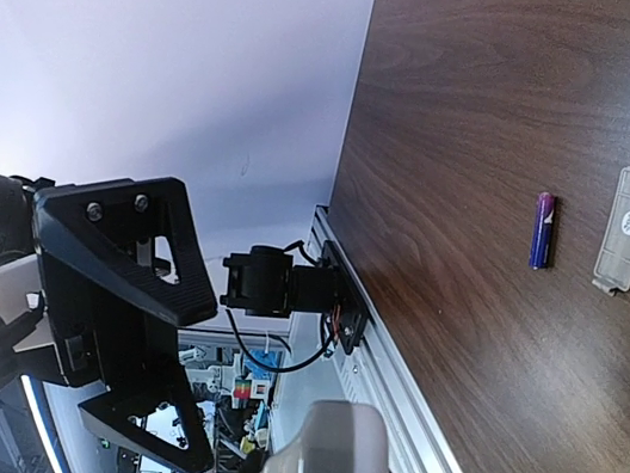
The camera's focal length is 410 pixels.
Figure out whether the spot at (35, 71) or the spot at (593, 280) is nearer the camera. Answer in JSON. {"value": "spot at (593, 280)"}
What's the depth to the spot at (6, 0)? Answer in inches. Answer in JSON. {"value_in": 18.0}
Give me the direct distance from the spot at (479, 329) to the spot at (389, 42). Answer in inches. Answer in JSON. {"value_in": 14.8}
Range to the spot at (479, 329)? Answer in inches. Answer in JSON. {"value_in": 10.3}
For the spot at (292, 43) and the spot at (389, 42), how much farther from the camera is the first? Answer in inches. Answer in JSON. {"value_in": 4.1}
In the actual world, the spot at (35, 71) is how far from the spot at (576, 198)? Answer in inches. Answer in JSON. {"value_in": 29.0}
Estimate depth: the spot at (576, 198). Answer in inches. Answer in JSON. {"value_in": 7.4}
